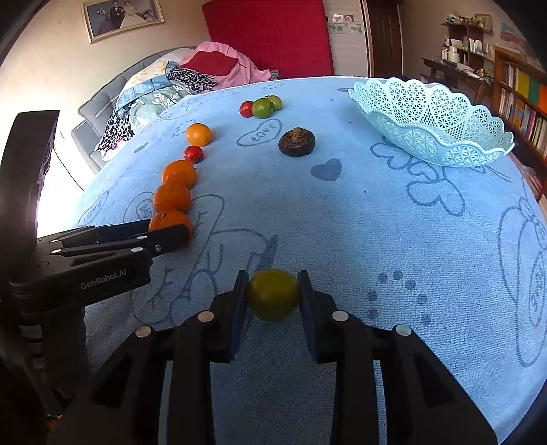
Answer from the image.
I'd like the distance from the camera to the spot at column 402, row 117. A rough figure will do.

23cm

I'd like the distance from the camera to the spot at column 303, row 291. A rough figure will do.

10cm

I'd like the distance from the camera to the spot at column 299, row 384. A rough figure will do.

9cm

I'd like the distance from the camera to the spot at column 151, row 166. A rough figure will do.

29cm

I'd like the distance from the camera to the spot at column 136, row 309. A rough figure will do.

14cm

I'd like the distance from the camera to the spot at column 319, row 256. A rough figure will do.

15cm

